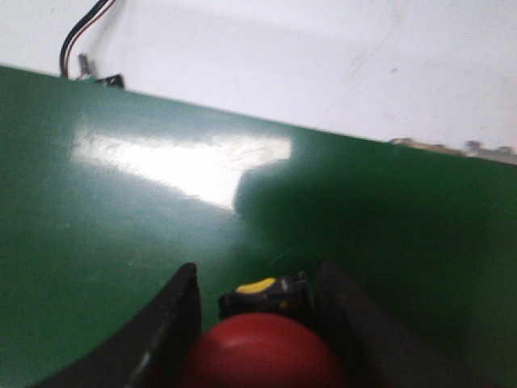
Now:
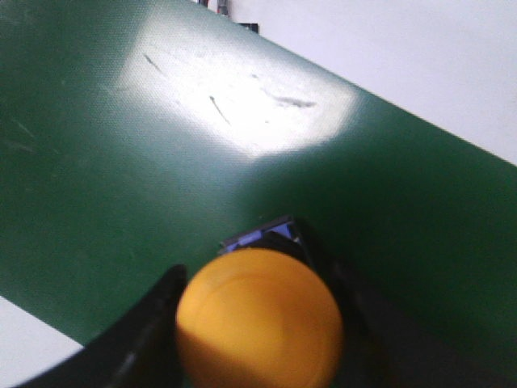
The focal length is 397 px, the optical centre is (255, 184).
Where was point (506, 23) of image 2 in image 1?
[318, 20]
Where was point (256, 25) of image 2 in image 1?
[118, 77]
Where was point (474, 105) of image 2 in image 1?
[313, 91]
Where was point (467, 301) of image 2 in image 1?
[317, 245]
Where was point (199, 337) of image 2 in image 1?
moved
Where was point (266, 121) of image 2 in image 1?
[119, 151]
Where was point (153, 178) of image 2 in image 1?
[38, 225]
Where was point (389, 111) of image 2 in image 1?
[212, 115]
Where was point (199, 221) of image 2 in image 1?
[86, 249]
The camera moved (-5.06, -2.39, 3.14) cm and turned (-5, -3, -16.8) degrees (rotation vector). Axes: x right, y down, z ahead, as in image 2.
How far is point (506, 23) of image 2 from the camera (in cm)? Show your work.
In image 1: (318, 20)
Lens distortion: small
Corrected for the turn = (318, 20) rotated by (5, 3, 16.8) degrees = (395, 6)
Parallax in x = 395 − 506 = -111 px
Pixels from centre = 395 − 255 = 140 px
Depth = (focal length × move right − pixels from centre × move ahead) ÷ parallax = (397 × (-5.06) − 140 × 3.14) ÷ (-111) = (-2008.82 − 439.6) ÷ (-111) = -2448.42 ÷ (-111) = 22.1 cm
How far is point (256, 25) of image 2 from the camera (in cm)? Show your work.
In image 1: (118, 77)
Lens distortion: small
Corrected for the turn = (118, 77) rotated by (5, 3, 16.8) degrees = (179, 8)
Parallax in x = 179 − 256 = -77 px
Pixels from centre = 179 − 255 = -76 px
Depth = (focal length × move right − pixels from centre × move ahead) ÷ parallax = (397 × (-5.06) − (-76) × 3.14) ÷ (-77) = (-2008.82 − (-238.64)) ÷ (-77) = -1770.18 ÷ (-77) = 23.0 cm
